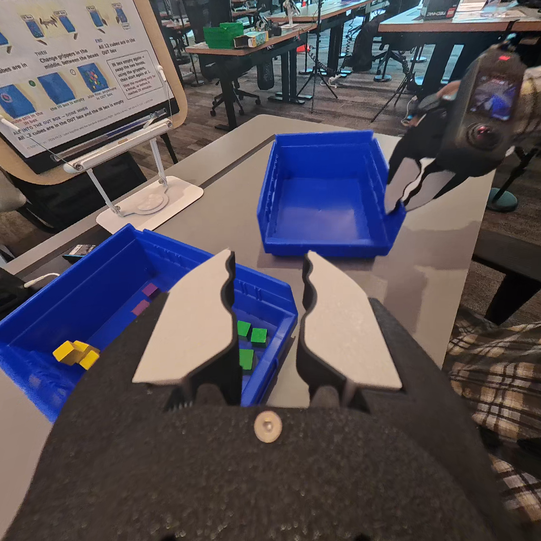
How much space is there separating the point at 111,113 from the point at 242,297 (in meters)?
0.391

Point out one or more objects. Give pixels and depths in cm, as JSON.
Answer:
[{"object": "green crate", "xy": [222, 35], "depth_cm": 190.0}, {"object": "white stand", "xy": [152, 202], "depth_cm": 55.0}]

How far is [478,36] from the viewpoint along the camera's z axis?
116.3 centimetres

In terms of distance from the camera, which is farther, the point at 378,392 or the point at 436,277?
the point at 436,277

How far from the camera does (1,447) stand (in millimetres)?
274

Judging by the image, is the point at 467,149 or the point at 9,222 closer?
the point at 467,149

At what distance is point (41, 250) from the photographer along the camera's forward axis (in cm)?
48.9

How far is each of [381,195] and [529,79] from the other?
0.675 feet

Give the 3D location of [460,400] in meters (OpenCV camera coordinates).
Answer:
(0.050, 0.034, 0.059)

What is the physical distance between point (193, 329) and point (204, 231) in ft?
1.435

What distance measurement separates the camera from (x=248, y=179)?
59.5cm

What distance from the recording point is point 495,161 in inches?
7.13

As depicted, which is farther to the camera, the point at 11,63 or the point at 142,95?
the point at 142,95

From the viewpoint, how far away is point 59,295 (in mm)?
302

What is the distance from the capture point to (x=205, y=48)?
2037mm

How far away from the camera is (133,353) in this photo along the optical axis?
0.223 ft

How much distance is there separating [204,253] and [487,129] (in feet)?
0.990

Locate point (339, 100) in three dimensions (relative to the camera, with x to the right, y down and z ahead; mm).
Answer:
(888, -2205, 2939)
